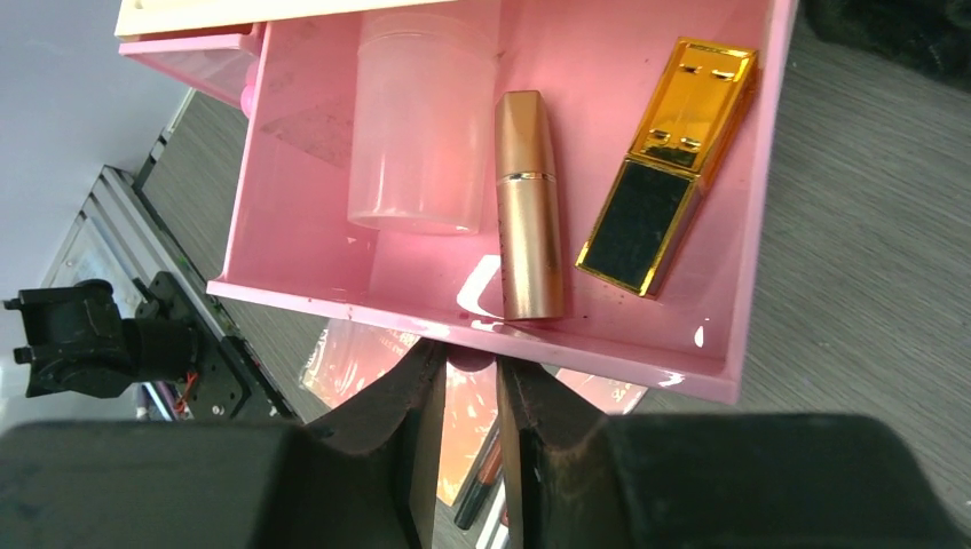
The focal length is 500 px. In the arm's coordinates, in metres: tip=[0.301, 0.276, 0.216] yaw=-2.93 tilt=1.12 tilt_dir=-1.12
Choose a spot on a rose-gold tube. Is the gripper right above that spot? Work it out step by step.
Rose-gold tube: at (530, 248)
Spot straight below the gripper: (606, 359)
Error right in the image ≈ 0.017 m (as if seen from straight overhead; perspective puts the point's pixel left of the landing spot)
Error up in the image ≈ 0.029 m
Image right, in the arm's axes = (cos(yaw), sin(yaw)) = (cos(-2.93), sin(-2.93)) = (-0.978, -0.210)
Image up, in the arm's axes = (-sin(yaw), cos(yaw)) = (0.210, -0.978)
Move = error right * image right + error up * image up = 0.017 * (-0.978, -0.210) + 0.029 * (0.210, -0.978) = (-0.011, -0.032) m
Goal = tip + move = (0.301, 0.276) + (-0.011, -0.032) = (0.290, 0.244) m
Distance to move = sqrt((-0.011)^2 + (-0.032)^2) = 0.034 m
Lined up (within 0.02 m)? 0.034 >= 0.02, so no
